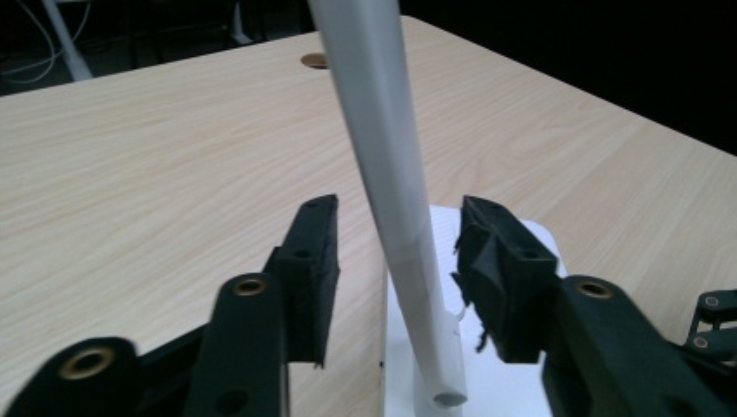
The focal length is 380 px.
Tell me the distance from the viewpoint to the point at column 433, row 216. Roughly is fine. 11 in
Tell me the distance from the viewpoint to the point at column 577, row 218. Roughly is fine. 12 in
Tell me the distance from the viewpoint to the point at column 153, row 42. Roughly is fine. 50 in
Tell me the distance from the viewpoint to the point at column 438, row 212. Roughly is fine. 11 in
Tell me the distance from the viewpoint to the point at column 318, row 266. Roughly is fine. 3 in
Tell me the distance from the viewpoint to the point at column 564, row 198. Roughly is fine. 13 in
